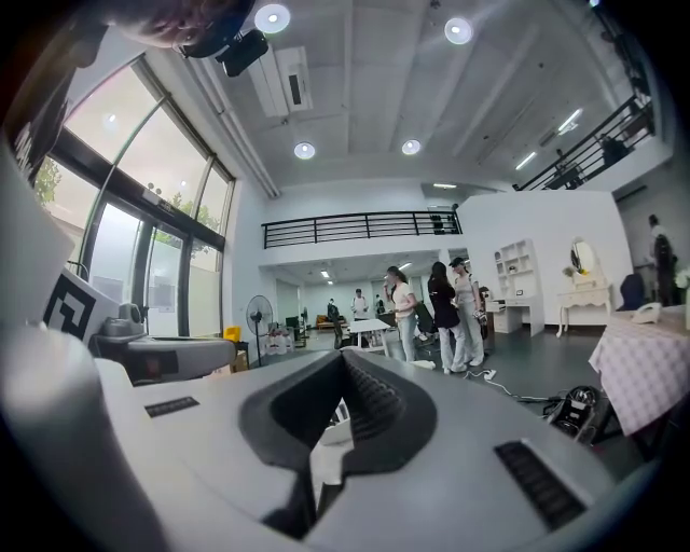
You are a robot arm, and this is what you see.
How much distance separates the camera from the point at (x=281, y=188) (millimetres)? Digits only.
4615
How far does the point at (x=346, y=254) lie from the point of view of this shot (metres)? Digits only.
4.085
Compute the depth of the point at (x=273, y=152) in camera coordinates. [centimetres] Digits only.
399.4
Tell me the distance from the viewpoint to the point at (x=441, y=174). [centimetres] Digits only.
451.6
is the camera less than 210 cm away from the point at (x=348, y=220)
Nope
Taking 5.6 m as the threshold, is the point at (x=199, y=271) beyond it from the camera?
Nope
